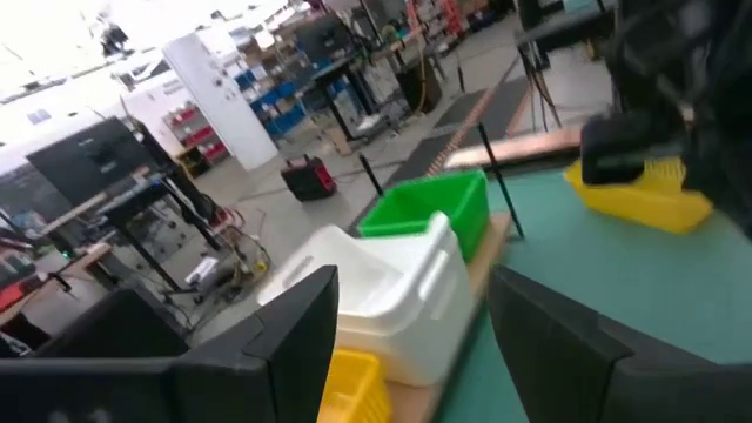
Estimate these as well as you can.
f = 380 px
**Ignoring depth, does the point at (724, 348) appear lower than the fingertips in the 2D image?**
yes

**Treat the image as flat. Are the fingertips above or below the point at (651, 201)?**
below

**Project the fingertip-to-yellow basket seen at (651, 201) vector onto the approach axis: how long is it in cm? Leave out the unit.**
31.1

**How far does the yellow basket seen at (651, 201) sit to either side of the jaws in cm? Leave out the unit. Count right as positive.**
+29.7

